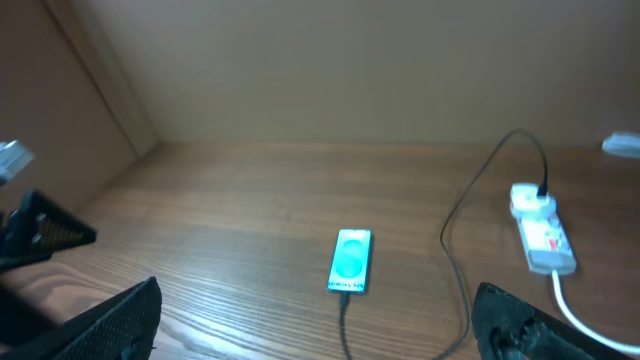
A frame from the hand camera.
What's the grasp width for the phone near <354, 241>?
7.1 cm.
